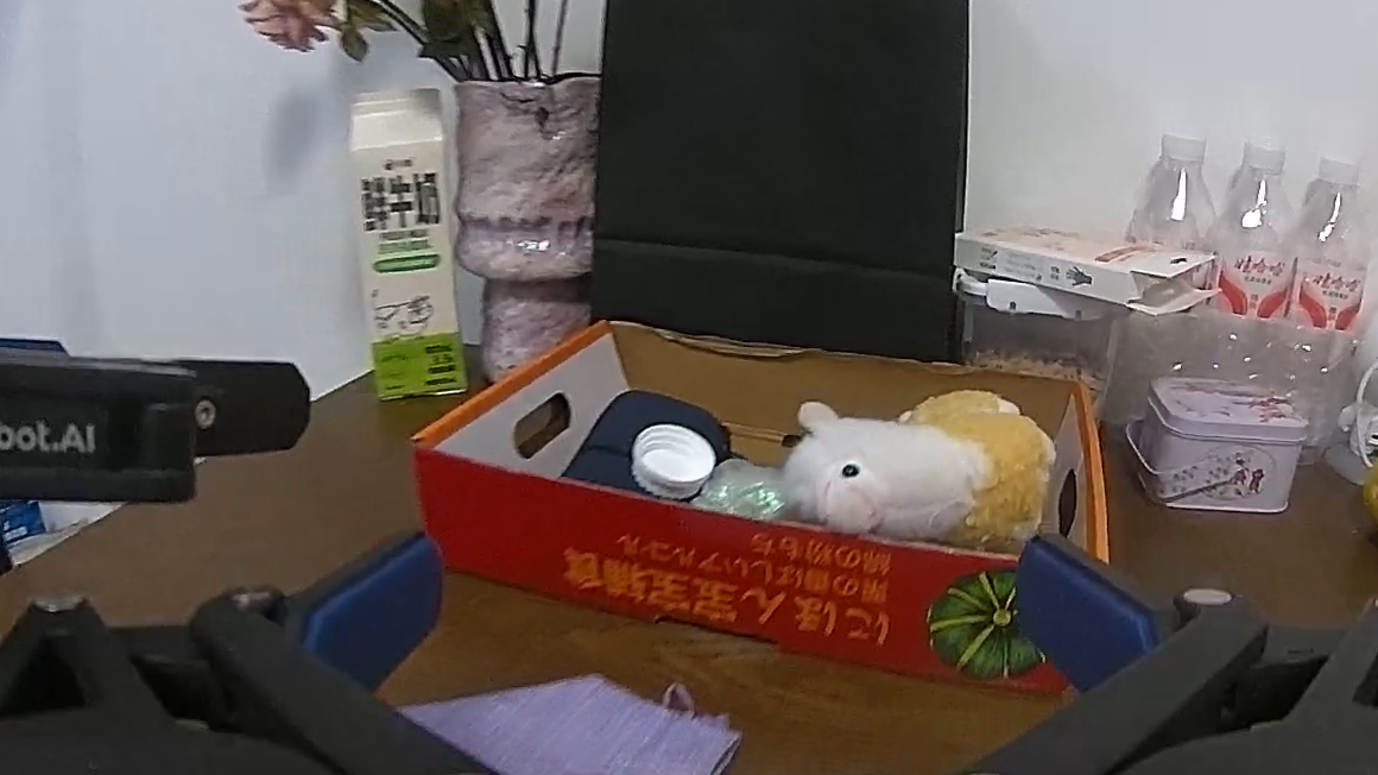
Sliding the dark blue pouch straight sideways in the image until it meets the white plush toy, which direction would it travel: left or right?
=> Right.
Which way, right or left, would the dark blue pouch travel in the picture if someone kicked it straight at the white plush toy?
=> Right.
